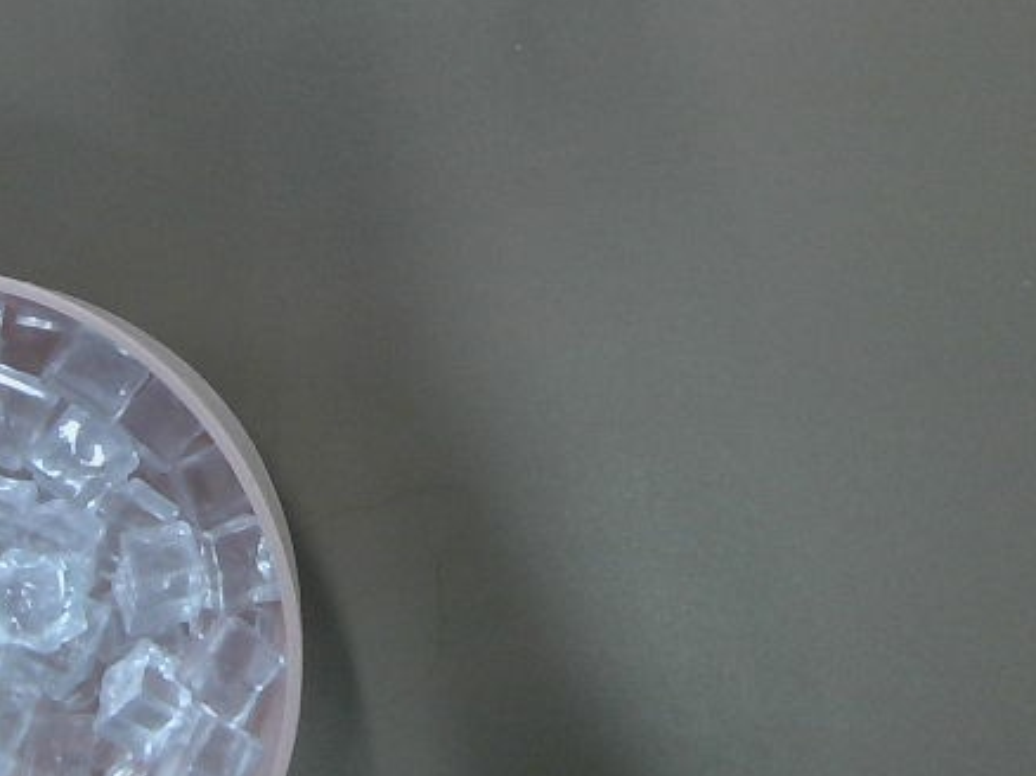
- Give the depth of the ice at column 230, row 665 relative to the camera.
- 0.312 m.
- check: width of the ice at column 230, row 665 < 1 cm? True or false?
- False.
